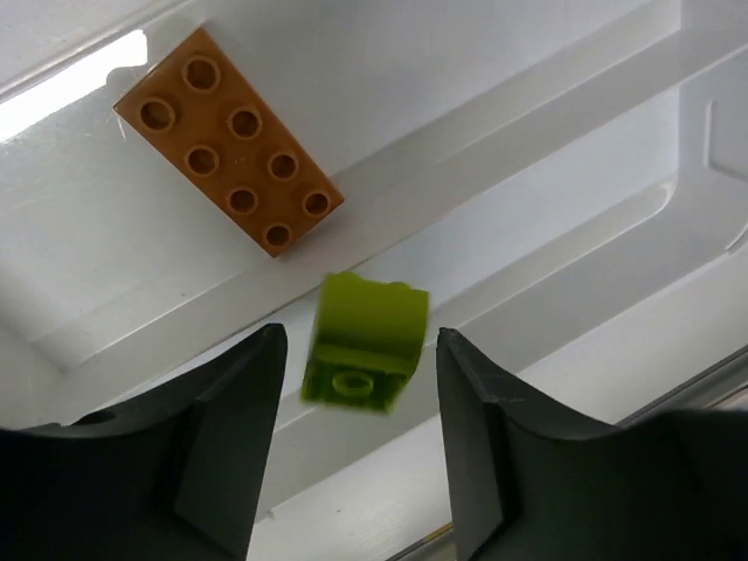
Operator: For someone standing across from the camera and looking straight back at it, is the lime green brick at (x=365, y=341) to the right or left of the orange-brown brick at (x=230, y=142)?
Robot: Left.
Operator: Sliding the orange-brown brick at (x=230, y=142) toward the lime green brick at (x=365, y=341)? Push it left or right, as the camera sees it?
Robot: Right.
